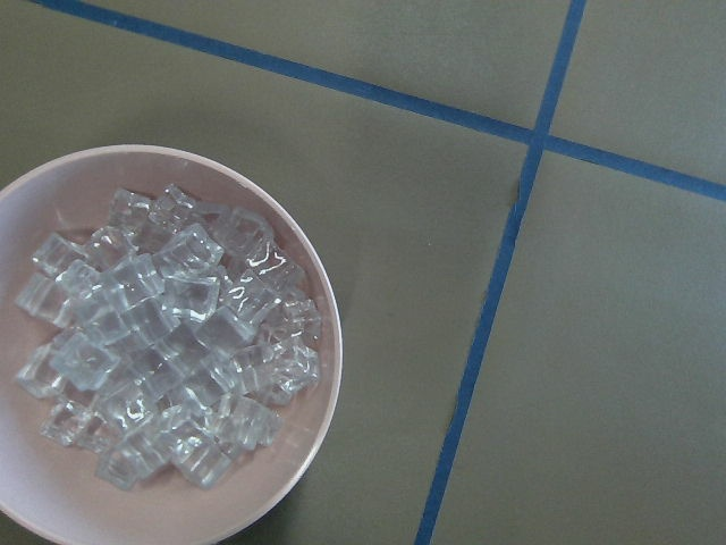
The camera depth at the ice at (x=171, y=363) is 29.2 cm.
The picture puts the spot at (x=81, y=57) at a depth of 34.4 cm.
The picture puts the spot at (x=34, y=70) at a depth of 34.4 cm.
